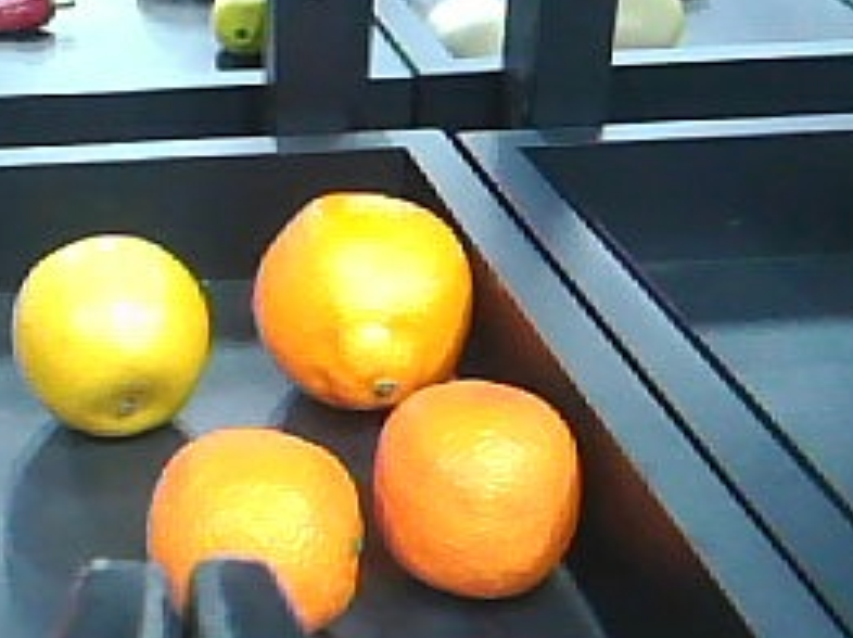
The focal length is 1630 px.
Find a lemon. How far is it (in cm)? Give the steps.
Position in the image: (112, 314)
Edge pixels: (112, 235), (112, 434)
Size in the image = 434 - 235 = 199 px
Actual size ~ 8.1 cm
Depth = focal length * actual size / size in the image = 1630 * 8.1 / 199 = 66.3 cm
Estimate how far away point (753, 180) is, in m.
0.821
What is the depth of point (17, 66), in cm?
113.3
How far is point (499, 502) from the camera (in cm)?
54.2
